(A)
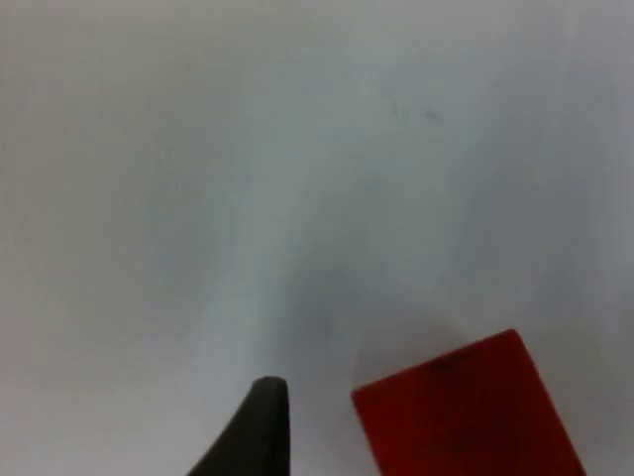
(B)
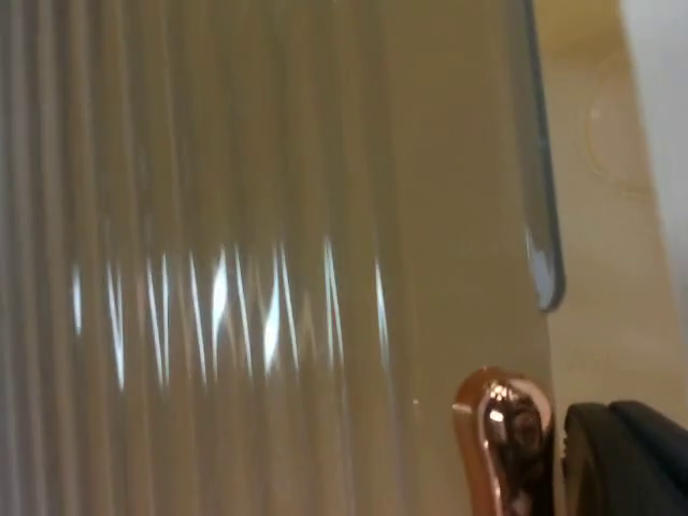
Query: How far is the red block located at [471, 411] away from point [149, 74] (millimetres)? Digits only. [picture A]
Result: 190
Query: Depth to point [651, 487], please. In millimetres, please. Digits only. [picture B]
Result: 86
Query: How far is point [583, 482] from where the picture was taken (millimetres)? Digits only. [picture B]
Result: 108
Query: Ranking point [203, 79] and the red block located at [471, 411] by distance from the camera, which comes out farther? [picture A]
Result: point [203, 79]
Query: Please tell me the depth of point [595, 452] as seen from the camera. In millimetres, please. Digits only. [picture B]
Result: 101
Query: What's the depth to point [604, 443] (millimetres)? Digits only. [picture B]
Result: 100
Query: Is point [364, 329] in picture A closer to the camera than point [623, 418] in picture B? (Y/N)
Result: N.
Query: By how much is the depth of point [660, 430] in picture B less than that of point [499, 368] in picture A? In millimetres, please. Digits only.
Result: 57
